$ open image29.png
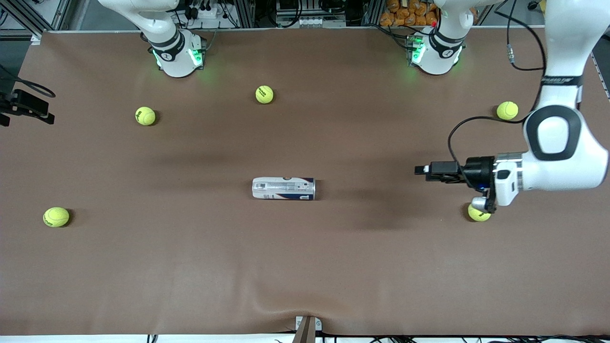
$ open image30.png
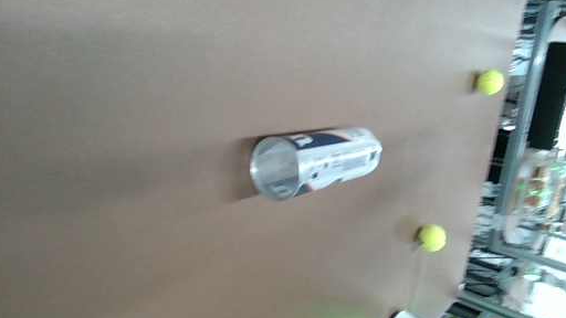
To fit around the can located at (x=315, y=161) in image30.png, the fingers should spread 0.07 m.
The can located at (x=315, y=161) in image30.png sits 0.51 m from the camera.
